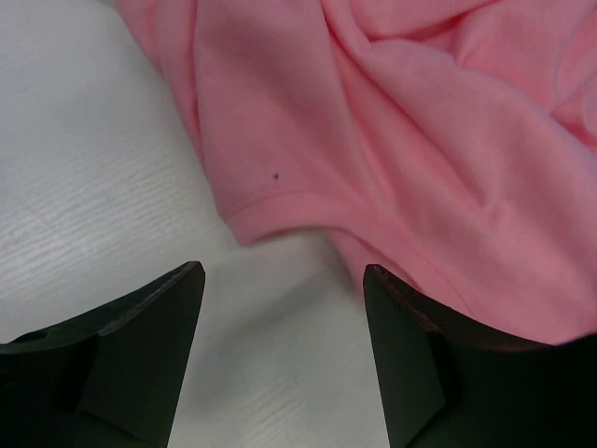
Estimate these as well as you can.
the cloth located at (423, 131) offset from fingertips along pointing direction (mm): 56
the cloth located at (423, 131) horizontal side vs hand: right
